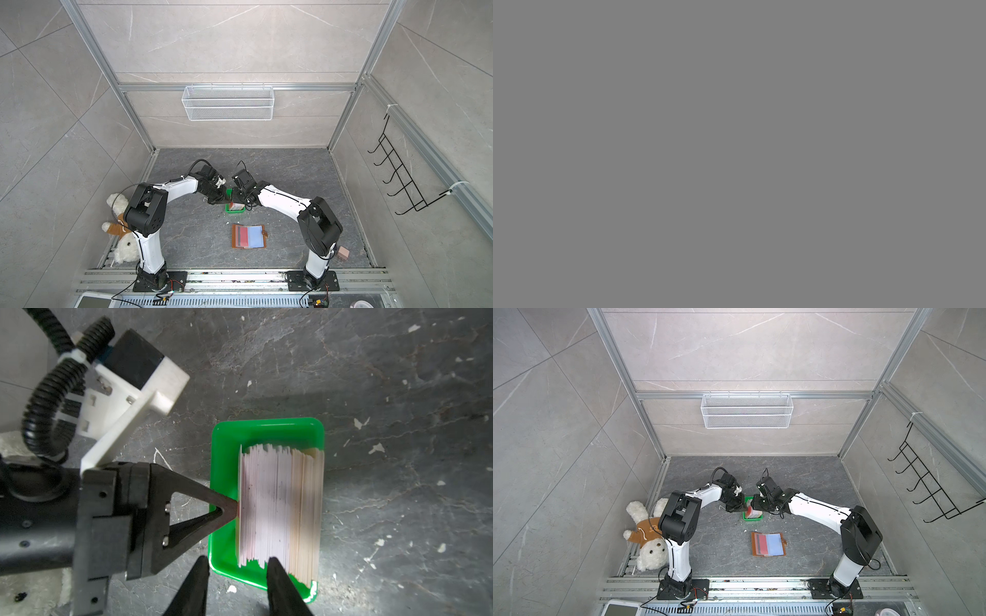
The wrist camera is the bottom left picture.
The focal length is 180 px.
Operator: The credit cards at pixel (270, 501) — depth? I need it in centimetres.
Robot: Depth: 13.9 centimetres.
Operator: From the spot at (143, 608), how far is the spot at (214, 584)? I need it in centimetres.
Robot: I'd say 13.9 centimetres.
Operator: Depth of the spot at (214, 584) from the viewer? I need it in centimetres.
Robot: It's about 21.3 centimetres away.
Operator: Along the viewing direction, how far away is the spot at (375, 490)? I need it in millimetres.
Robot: 157 millimetres or so.
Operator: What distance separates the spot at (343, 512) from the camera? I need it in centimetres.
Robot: Close to 16.5 centimetres.
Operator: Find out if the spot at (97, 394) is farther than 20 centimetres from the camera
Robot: Nope
